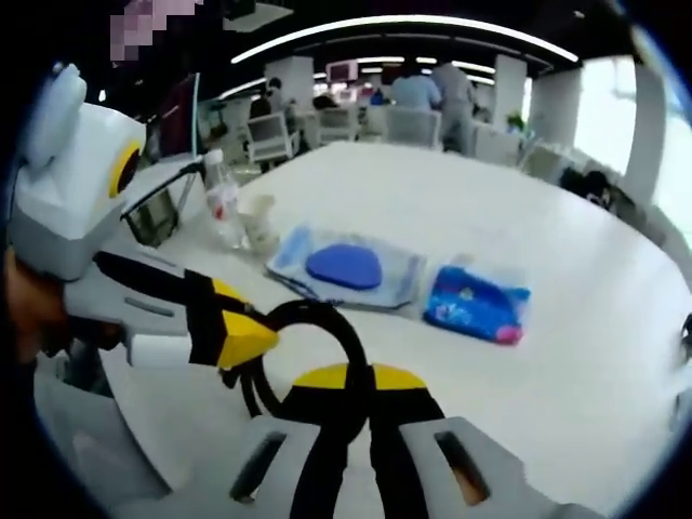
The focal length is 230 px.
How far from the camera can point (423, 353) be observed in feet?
0.746

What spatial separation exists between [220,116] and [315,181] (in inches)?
219.32

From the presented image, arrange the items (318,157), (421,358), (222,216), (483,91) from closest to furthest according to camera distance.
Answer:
1. (421,358)
2. (222,216)
3. (318,157)
4. (483,91)

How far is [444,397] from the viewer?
0.187m

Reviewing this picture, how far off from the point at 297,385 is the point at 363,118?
4901 millimetres

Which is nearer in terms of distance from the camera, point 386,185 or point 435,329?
point 435,329

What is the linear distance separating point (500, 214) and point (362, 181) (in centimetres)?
35.9

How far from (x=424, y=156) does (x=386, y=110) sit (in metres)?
0.992

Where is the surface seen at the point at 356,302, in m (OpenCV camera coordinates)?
(0.000, 0.046, 0.271)

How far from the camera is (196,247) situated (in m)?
0.394

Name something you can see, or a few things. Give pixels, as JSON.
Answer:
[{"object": "cable", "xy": [324, 324]}]

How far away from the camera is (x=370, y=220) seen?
1.412 ft

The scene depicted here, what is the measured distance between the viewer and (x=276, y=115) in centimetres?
178.9

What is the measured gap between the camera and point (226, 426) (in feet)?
0.525

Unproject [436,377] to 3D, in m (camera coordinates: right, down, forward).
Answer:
(0.082, 0.117, 0.204)

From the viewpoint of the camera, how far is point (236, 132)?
13.508ft

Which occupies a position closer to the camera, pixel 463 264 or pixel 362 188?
pixel 463 264

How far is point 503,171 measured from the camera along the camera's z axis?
2.335 ft
